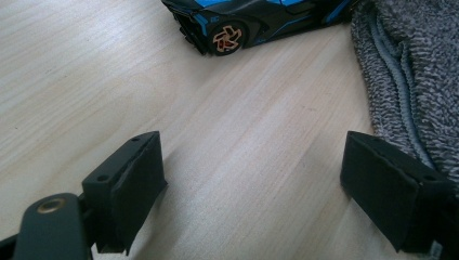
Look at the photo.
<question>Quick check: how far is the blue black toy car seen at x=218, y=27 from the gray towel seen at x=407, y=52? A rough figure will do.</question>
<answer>Approximately 4 inches</answer>
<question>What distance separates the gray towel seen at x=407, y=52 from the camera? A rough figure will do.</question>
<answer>Approximately 4 inches</answer>
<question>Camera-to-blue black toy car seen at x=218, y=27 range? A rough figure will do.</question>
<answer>Approximately 5 inches</answer>
